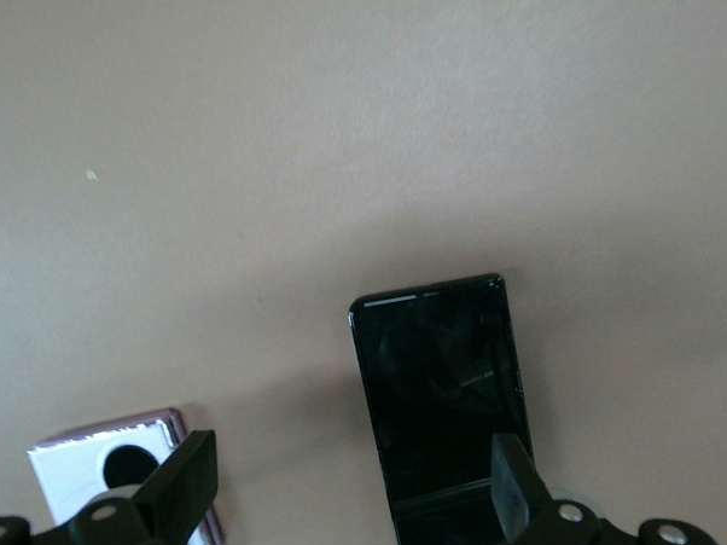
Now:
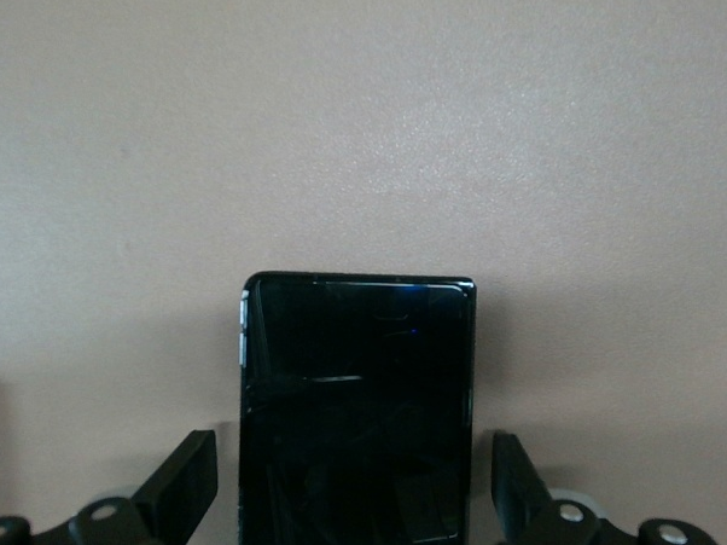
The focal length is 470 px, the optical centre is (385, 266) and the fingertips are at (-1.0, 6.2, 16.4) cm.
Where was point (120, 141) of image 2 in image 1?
[235, 227]
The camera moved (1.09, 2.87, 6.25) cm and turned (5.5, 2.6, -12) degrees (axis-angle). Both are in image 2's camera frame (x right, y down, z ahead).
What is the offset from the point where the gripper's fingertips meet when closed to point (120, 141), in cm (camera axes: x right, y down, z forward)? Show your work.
Same point in image 1: (235, 227)
Lens distortion: small
With the camera's turn undone = (235, 227) rotated by (-5.5, -2.6, 12) degrees = (219, 239)
Shift in x = 219 − 120 = 99 px
Pixels from centre = 219 − 385 = -166 px
Depth = (focal length × move right − pixels from centre × move ahead) / shift = (470 × 1.09 − (-166) × 6.25) / 99 = (512.3 − (-1037.5)) / 99 = 1549.8 / 99 = 15.7 cm
Right of the camera = (x − centre x) × depth / focal length = (120 − 385) × 15.7 / 470 = -8.9 cm
Down from the camera = (y − centre y) × depth / focal length = (141 − 266) × 15.7 / 470 = -4.2 cm
From the fingertips = (right, down, depth) − fingertips = (-8.9, -4.2, 15.7) − (-1.0, 6.2, 16.4) = (-7.9, -10.4, -0.7) cm
Between the fingers? no
